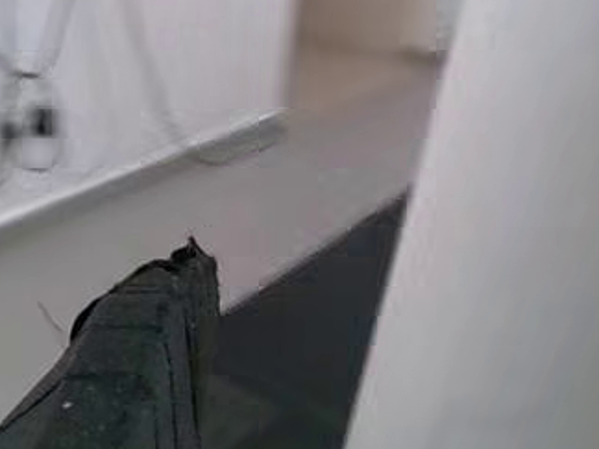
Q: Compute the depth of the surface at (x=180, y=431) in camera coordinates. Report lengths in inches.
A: Somewhere near 3.2 in.
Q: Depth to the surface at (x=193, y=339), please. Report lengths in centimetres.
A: I'd say 9.1 cm.
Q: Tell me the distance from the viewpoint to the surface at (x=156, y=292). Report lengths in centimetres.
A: Looks like 8.9 cm.
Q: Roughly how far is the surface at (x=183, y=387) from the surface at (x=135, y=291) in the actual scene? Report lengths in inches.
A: Roughly 0.5 in.
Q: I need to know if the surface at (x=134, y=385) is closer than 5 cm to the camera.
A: No
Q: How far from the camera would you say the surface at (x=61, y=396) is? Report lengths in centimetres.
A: Roughly 7.2 cm.
